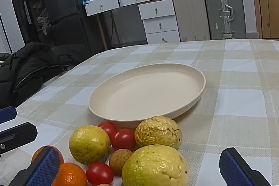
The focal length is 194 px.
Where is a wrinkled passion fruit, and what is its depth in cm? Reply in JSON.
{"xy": [158, 132], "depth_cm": 19.4}
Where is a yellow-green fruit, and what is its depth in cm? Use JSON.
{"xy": [90, 144], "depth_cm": 20.0}
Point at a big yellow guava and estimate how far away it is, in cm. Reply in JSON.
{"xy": [154, 173], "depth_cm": 13.8}
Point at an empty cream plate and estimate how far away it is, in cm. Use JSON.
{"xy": [146, 93], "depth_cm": 35.8}
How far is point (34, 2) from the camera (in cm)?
263.4
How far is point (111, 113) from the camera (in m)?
0.322
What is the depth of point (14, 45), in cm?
304.6
